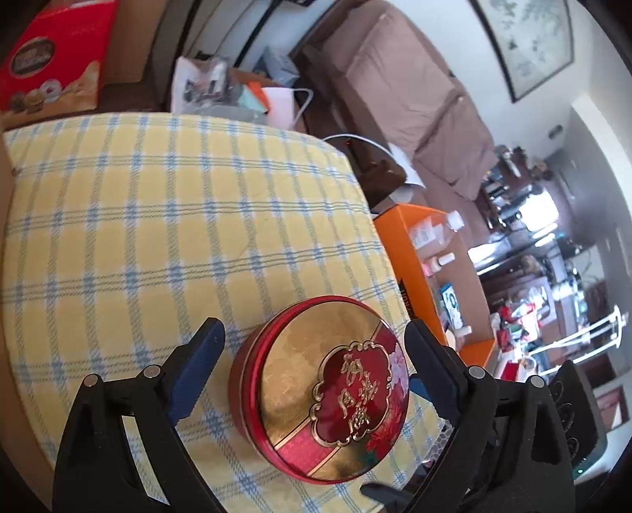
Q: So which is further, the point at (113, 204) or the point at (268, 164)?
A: point at (268, 164)
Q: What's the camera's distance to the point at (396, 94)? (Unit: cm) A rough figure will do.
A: 68
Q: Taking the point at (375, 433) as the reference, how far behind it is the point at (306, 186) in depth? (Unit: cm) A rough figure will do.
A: 12
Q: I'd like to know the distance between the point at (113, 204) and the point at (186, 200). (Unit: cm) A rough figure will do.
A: 5
